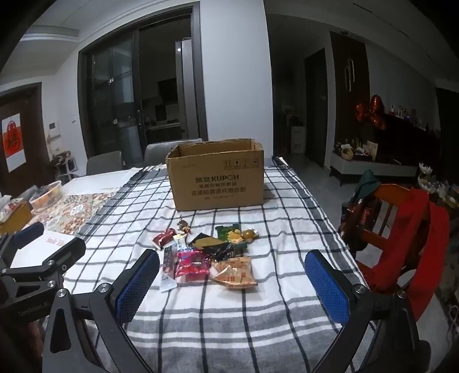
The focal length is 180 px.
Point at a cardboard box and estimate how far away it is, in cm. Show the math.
Location: (212, 174)
Endpoints: (169, 178), (263, 170)
Span in pixels = sqrt((263 - 169)^2 + (178 - 170)^2) = 94 px
True span ≈ 23.1 cm
Distance = focal length * true span / span in pixels = 180 * 23.1 / 94 = 44.2 cm
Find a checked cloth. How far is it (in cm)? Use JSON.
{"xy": [203, 325], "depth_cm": 19.8}
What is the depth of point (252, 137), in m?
1.547
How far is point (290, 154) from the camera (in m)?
3.458
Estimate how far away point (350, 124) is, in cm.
201.9
